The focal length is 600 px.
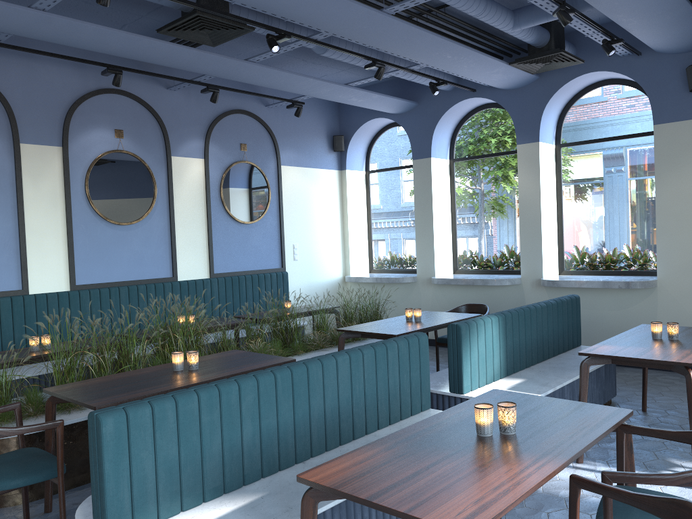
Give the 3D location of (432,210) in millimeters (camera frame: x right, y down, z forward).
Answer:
(1218, -693, 8471)

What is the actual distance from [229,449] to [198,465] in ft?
0.55

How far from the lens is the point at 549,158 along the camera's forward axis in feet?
24.9

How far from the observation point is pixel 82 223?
21.4ft

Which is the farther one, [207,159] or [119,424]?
[207,159]

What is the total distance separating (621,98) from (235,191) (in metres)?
4.96

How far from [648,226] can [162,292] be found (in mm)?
5796

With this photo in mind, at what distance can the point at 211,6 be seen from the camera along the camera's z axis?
201 inches

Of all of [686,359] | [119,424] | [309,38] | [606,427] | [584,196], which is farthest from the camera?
[584,196]

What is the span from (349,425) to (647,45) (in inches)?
220

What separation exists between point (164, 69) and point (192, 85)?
16.3 inches

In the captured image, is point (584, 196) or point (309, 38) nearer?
point (309, 38)

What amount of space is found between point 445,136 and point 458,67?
218cm

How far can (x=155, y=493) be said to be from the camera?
244cm

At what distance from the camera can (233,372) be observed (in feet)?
12.6

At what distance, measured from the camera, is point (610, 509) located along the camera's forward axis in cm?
215

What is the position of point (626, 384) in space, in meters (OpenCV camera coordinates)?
(2.82, 1.26, 6.04)

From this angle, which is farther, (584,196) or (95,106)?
(584,196)

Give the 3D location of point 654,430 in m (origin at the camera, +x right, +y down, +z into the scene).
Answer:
(1.32, 0.73, 2.56)

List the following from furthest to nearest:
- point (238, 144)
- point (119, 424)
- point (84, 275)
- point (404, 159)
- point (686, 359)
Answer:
point (404, 159), point (238, 144), point (84, 275), point (686, 359), point (119, 424)

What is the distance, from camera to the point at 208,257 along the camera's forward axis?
7.71 meters

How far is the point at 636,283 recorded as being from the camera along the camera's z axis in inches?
255

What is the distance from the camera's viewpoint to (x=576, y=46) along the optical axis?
23.0ft
